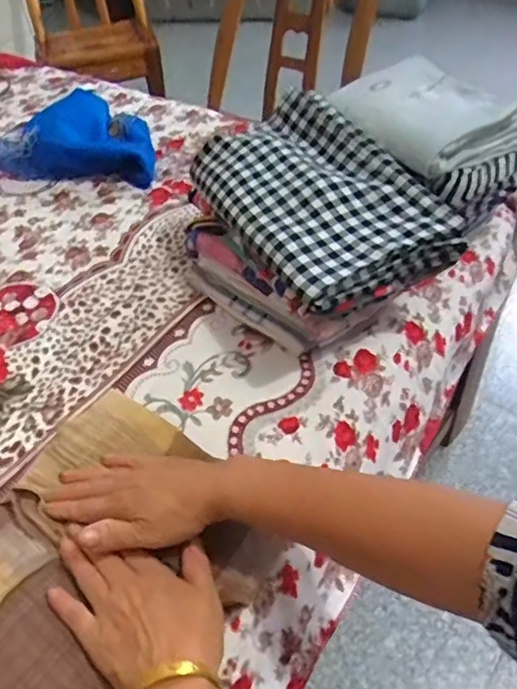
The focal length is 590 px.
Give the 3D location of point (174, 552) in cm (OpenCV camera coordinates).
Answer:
(-6.4, 15.7, 44.4)

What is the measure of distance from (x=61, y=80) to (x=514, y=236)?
83.6 cm

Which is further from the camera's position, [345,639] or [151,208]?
[345,639]

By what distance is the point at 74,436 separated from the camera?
0.508m

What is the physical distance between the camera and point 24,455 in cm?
52.7

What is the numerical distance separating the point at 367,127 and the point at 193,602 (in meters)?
0.465

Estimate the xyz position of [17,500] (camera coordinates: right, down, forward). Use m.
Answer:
(-0.194, 0.126, 0.472)

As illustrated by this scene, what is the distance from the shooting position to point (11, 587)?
43.4 centimetres

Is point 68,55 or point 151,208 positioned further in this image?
point 68,55

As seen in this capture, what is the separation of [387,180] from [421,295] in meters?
0.133

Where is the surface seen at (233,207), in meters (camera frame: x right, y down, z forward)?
(-0.024, -0.134, 0.576)

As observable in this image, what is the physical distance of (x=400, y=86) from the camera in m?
0.638

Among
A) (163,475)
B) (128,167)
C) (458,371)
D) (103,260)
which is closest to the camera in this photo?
(163,475)

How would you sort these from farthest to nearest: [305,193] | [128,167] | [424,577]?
1. [128,167]
2. [305,193]
3. [424,577]

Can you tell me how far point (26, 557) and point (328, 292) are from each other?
0.318m

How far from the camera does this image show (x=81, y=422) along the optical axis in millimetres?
510

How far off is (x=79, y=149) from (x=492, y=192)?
0.564 m

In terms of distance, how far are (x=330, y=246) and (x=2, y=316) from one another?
1.263 ft

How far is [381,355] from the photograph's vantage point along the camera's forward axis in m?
0.577

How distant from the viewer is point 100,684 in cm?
39.0

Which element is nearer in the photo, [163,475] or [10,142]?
[163,475]

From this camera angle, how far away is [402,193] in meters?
0.549

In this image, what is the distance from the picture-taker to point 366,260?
0.498 meters
